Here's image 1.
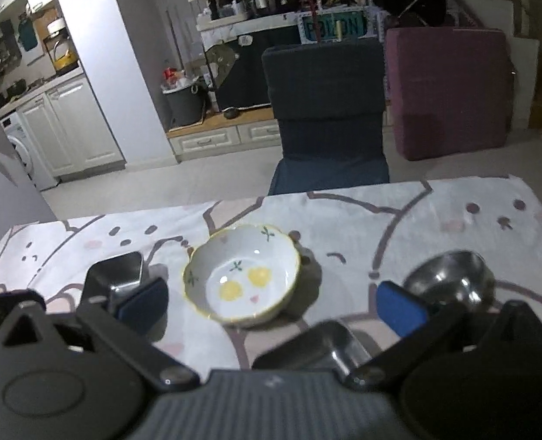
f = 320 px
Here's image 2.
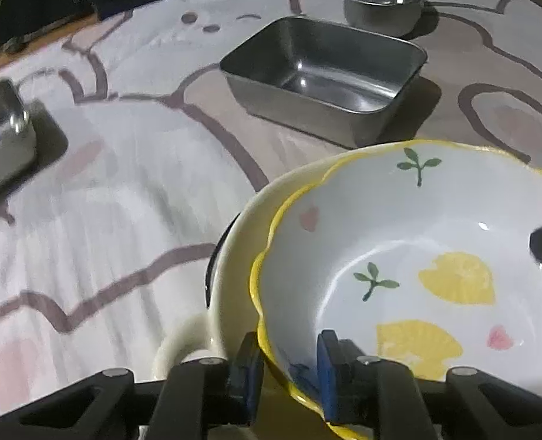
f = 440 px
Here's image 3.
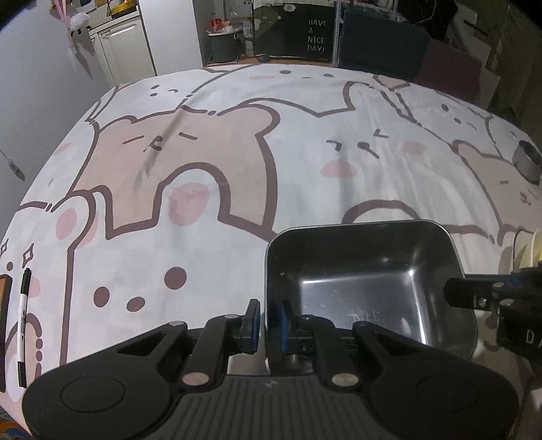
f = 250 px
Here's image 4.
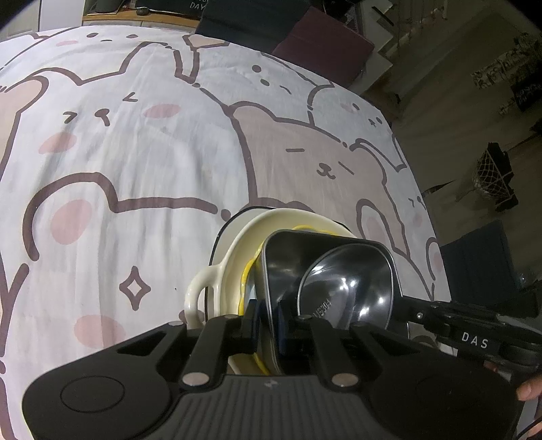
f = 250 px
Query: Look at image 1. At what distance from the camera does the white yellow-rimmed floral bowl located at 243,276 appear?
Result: about 16.8 in
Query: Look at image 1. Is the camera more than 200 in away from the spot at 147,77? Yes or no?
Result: no
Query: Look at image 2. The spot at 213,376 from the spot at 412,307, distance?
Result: about 4.4 in
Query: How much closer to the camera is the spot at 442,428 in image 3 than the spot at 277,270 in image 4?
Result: 5.2 in
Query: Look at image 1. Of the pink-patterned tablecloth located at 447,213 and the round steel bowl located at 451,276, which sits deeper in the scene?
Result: the pink-patterned tablecloth
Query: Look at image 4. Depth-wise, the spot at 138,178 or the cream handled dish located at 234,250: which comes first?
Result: the cream handled dish located at 234,250
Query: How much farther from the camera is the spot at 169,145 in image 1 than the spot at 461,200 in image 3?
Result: 76.3 in
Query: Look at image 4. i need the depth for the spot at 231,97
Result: about 13.3 in
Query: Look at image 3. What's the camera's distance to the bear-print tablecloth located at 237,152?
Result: about 11.6 in
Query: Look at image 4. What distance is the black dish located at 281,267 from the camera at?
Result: about 6.6 in
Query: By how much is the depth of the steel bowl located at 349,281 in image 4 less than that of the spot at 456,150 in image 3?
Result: 4.6 in
